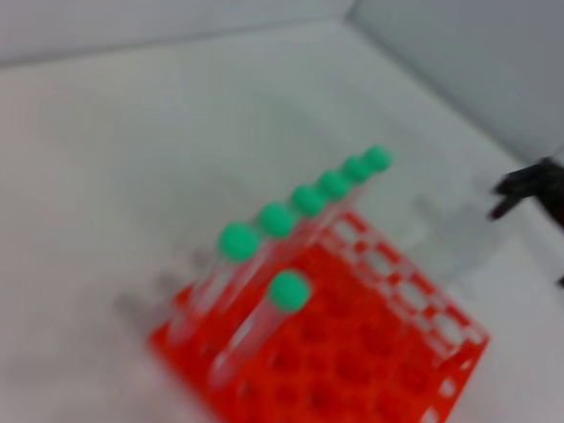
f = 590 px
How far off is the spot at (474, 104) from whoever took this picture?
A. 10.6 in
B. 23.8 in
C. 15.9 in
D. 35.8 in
D
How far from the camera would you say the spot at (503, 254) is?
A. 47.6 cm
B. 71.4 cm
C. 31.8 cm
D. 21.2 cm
B
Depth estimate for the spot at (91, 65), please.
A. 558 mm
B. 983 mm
A
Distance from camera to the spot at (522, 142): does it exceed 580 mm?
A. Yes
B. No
A
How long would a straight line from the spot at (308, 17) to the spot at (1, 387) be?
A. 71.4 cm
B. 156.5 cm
A
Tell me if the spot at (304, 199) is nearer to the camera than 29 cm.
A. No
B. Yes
A
